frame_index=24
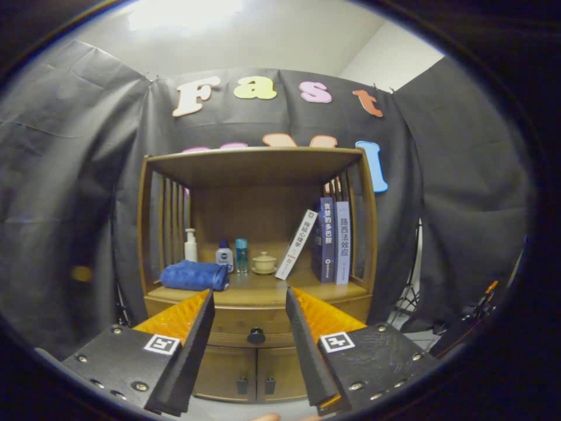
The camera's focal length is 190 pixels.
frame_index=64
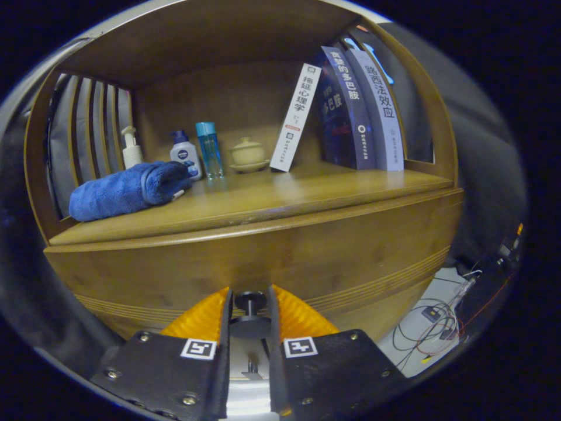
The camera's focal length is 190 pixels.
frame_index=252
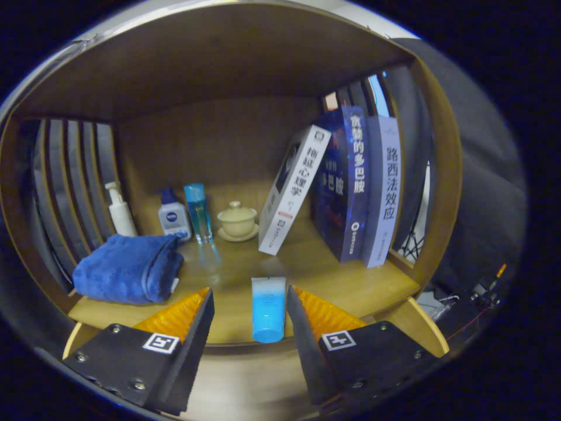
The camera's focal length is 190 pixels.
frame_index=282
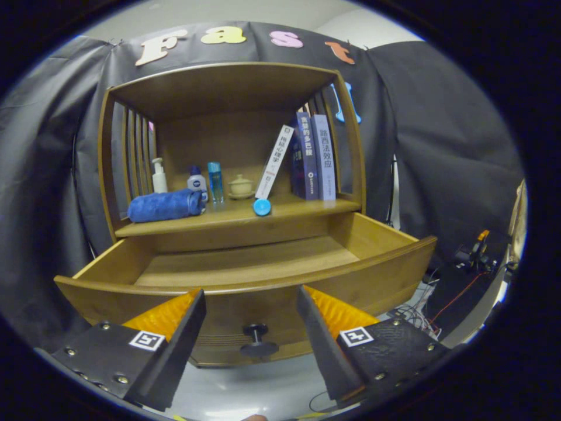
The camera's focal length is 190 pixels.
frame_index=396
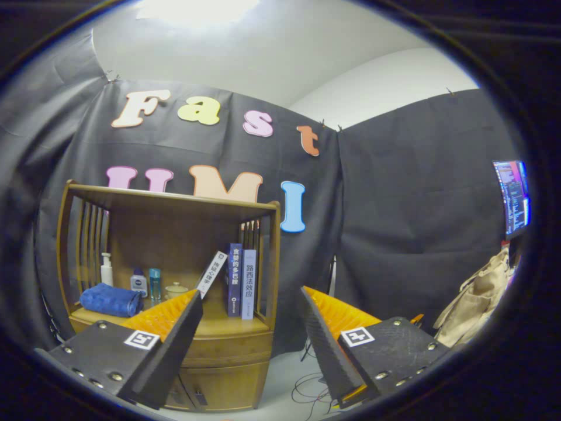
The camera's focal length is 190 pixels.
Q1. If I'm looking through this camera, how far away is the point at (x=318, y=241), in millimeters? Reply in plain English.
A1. I'd estimate 1073 mm.

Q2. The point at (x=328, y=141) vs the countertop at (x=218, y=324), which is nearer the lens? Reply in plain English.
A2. The countertop at (x=218, y=324), by the look of it.

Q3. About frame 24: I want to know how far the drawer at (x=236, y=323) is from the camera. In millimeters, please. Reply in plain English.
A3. Estimated at 336 mm.

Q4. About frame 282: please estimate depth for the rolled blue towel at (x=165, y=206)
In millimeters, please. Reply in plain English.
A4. That's 354 mm.

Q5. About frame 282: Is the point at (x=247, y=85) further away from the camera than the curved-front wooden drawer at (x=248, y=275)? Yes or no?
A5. Yes

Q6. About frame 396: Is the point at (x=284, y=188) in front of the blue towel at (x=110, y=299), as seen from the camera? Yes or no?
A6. No

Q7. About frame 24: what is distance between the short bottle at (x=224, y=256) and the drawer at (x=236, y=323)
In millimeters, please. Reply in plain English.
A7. The distance is about 331 mm.

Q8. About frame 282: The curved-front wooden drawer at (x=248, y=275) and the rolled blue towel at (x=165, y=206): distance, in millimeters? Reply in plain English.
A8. roughly 241 mm

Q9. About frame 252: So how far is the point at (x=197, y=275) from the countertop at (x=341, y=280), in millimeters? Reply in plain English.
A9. My estimate is 223 mm.

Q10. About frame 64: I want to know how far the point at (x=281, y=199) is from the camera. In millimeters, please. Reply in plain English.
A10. Its depth is about 161 mm.

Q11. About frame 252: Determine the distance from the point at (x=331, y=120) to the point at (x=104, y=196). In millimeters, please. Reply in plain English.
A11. I get 475 mm.

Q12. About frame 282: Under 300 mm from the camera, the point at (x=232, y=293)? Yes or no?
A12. Yes

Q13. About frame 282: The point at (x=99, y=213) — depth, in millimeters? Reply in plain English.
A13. Roughly 486 mm from the viewpoint.

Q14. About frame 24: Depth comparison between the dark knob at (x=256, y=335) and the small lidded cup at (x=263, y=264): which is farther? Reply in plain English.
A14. The small lidded cup is the more distant one.

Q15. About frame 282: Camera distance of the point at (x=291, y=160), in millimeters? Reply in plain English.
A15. 600 mm from the camera.

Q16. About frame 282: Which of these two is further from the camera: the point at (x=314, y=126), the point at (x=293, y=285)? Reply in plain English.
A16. It's the point at (x=314, y=126).

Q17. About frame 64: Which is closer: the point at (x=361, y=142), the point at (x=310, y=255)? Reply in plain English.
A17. That would be the point at (x=310, y=255).

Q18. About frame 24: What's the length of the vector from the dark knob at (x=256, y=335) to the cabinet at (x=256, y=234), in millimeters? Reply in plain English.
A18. Estimated: 478 mm.

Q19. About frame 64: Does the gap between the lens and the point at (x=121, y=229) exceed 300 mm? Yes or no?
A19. No

